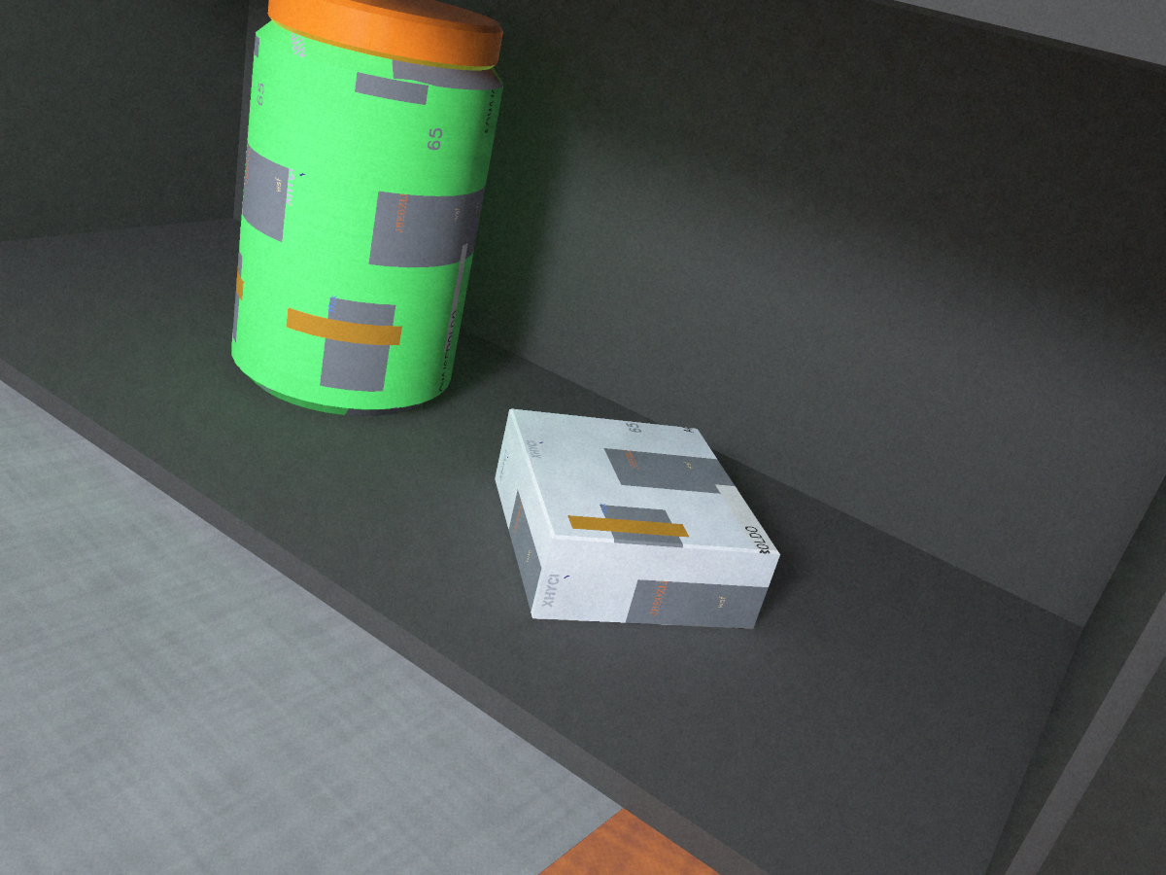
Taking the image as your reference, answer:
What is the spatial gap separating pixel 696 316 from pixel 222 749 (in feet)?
0.842

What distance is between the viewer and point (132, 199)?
51.2 centimetres

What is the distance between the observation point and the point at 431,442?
385mm

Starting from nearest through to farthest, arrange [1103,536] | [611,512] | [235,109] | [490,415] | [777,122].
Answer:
[611,512] → [1103,536] → [777,122] → [490,415] → [235,109]

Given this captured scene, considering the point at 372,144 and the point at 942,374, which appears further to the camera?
the point at 942,374

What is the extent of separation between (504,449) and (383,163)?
0.105 meters

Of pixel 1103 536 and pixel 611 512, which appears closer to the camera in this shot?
pixel 611 512

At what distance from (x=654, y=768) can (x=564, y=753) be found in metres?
0.023

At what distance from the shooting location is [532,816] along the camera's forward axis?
246 millimetres

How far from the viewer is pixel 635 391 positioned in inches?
17.71

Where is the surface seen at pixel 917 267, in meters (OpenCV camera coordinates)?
(0.121, -0.061, 0.369)

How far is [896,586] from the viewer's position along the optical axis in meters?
0.366

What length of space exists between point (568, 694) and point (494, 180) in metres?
0.267

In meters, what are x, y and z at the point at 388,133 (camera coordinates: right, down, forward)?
(-0.065, -0.101, 0.338)

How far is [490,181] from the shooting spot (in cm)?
46.5

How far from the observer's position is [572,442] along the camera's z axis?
0.343 meters

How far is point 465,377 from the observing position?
1.461 feet
